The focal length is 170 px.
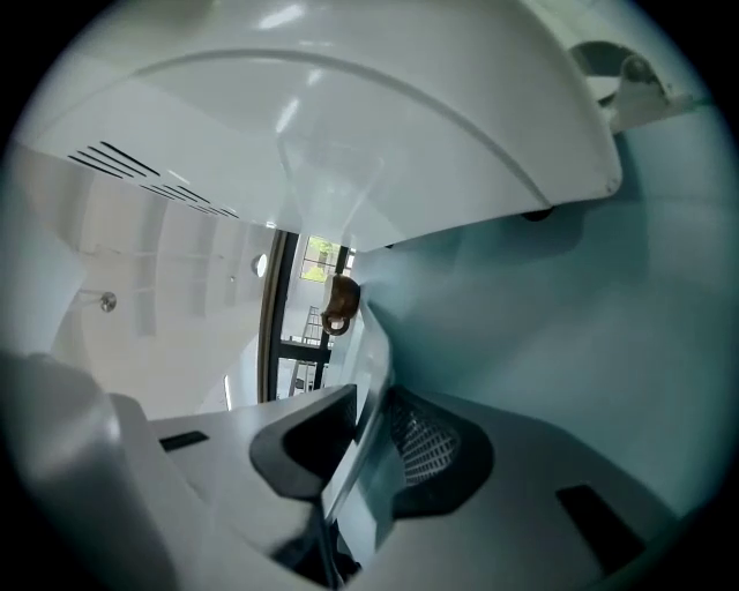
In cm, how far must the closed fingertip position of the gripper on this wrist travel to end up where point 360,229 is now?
11.6

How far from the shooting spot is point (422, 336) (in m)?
0.13

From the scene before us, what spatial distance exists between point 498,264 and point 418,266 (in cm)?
8.2

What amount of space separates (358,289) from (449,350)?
24.7 centimetres

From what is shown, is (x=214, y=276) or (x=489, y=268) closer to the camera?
(x=489, y=268)

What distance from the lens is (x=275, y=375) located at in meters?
0.58

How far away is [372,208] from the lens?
92 millimetres

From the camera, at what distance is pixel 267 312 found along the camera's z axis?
53.3 cm

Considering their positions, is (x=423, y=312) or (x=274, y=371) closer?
(x=423, y=312)

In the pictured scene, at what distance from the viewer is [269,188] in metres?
0.09

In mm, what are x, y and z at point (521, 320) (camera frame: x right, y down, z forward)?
(67, 9, 65)

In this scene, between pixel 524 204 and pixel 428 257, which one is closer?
pixel 524 204

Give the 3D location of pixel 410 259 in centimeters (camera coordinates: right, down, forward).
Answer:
(3.8, -4.3, 17.4)

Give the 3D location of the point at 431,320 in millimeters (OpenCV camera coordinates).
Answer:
(43, 14, 126)

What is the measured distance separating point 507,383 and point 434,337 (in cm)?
5.9

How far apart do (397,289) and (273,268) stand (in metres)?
0.49

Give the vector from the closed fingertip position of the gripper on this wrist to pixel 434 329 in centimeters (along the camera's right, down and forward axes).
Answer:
(5.1, -3.3, 1.4)

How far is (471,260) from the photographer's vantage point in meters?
0.10

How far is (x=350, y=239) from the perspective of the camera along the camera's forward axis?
0.19 meters

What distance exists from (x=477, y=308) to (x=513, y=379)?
0.137 ft

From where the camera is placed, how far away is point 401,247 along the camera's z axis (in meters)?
0.20

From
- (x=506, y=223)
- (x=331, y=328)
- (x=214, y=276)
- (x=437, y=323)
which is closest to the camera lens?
(x=506, y=223)

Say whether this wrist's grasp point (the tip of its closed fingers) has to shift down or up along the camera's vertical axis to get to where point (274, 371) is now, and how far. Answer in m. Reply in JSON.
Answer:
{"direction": "down", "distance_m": 0.209}

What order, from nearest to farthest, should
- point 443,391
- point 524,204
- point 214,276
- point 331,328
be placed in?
point 524,204 → point 443,391 → point 331,328 → point 214,276

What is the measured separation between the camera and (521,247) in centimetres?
6.8

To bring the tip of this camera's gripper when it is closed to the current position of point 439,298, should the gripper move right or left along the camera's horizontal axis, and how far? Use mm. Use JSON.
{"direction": "right", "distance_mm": 55}

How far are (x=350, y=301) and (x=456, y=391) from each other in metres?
0.25
